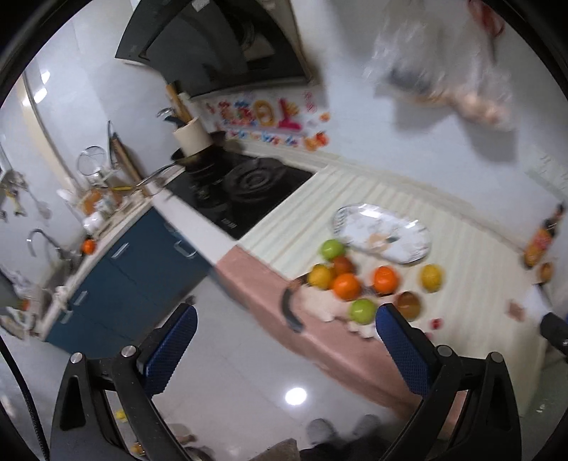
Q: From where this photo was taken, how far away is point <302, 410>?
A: 87.8 cm
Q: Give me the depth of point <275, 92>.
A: 70.3 cm
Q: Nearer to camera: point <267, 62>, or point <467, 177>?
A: point <467, 177>
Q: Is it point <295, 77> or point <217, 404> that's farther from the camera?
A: point <217, 404>
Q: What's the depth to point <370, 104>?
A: 51.4 cm
